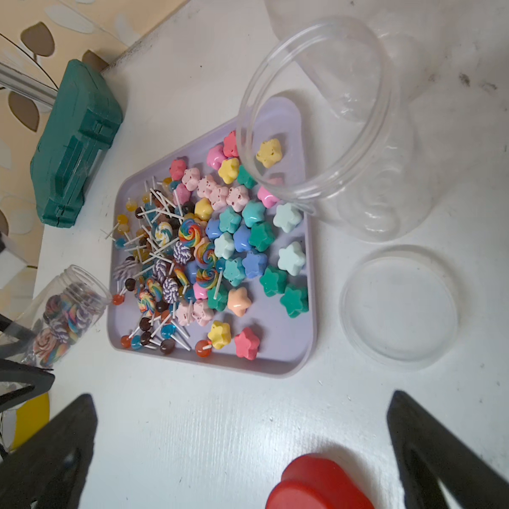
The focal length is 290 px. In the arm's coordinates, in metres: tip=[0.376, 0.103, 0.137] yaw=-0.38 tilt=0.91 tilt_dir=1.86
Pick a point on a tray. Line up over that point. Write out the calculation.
Tray: pixel (285, 334)
Going straight down, the gripper lands at: (356, 362)
Offset right in the picture ≈ -0.053 m
Offset up in the picture ≈ 0.015 m
Picture right, in the arm's axes = (cos(yaw), sin(yaw)) = (cos(-0.38), sin(-0.38)) = (0.929, -0.371)
Picture up, in the arm's axes = (-sin(yaw), cos(yaw)) = (0.371, 0.929)
Move = offset right × picture right + offset up × picture up = -0.053 × (0.929, -0.371) + 0.015 × (0.371, 0.929) = (-0.044, 0.034) m
Goal = tip + move = (0.376, 0.103) + (-0.044, 0.034) = (0.332, 0.137) m
Distance to move = √((-0.044)² + 0.034²) = 0.056 m
Lined up before the move (within 0.02 m)? 0.056 ≥ 0.02, so no
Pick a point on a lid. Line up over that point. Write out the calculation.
Lid: pixel (398, 303)
Going straight down, the gripper lands at: (356, 362)
Offset right in the picture ≈ 0.030 m
Offset up in the picture ≈ 0.037 m
Picture right, in the arm's axes = (cos(yaw), sin(yaw)) = (cos(-0.38), sin(-0.38)) = (0.929, -0.371)
Picture up, in the arm's axes = (-sin(yaw), cos(yaw)) = (0.371, 0.929)
Move = offset right × picture right + offset up × picture up = 0.030 × (0.929, -0.371) + 0.037 × (0.371, 0.929) = (0.042, 0.023) m
Goal = tip + move = (0.376, 0.103) + (0.042, 0.023) = (0.418, 0.126) m
Distance to move = √(0.042² + 0.023²) = 0.048 m
Lined up before the move (within 0.02 m)? 0.048 ≥ 0.02, so no
